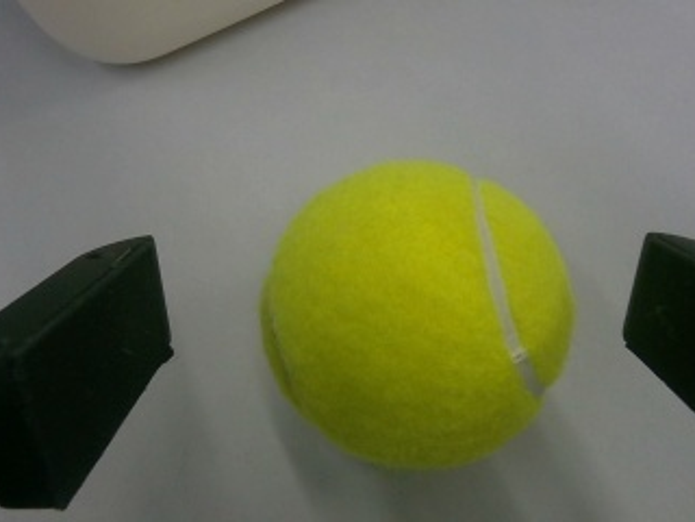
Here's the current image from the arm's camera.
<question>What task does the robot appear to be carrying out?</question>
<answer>Lining up to grasp a tennis ball</answer>
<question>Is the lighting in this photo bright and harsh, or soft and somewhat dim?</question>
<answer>Soft and somewhat dim</answer>
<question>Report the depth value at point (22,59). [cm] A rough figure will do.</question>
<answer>19</answer>
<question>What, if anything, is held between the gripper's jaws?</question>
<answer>Nothing yet; the jaws are open</answer>
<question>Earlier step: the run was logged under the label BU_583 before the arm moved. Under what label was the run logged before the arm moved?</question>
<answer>The run was logged under the label BU_583.</answer>
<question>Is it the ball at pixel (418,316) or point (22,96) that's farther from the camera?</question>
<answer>point (22,96)</answer>
